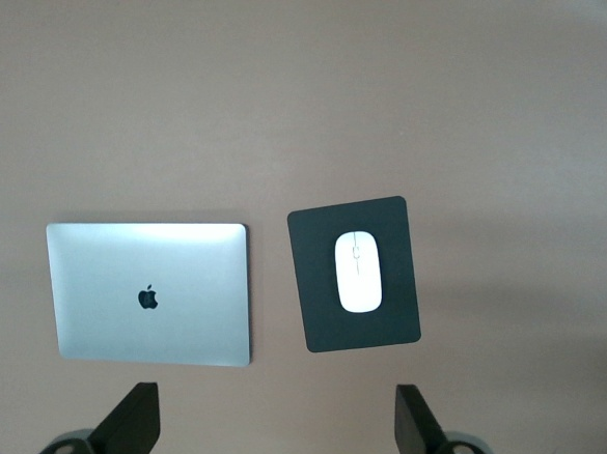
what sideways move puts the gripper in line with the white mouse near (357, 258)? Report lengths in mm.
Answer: Right 84 millimeters
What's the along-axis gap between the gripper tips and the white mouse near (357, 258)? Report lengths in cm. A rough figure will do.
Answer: Approx. 38 centimeters
